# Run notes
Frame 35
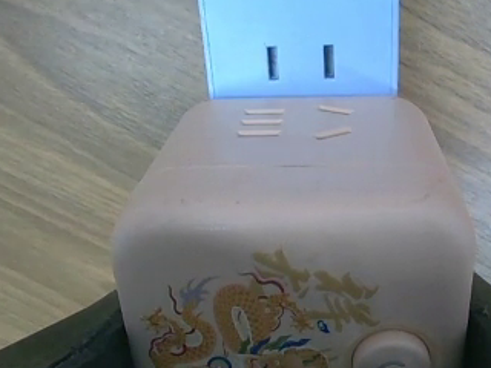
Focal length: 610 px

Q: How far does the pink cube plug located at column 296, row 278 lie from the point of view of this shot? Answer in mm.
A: 93
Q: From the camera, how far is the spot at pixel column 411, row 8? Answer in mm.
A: 151
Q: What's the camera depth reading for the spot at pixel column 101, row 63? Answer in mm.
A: 174
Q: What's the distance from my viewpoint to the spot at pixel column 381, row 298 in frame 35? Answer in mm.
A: 92
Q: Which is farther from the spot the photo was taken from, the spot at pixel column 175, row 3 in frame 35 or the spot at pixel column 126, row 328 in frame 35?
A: spot at pixel column 175, row 3 in frame 35
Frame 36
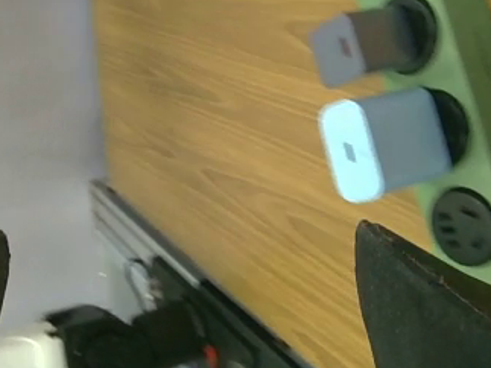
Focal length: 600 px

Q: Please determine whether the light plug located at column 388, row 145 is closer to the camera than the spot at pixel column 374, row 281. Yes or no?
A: no
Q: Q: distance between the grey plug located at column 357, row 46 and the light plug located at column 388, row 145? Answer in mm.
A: 42
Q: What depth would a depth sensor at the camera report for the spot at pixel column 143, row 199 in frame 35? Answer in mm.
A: 97
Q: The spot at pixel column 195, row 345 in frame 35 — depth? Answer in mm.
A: 100
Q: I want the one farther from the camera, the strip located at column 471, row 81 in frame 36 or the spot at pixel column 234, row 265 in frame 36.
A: spot at pixel column 234, row 265 in frame 36
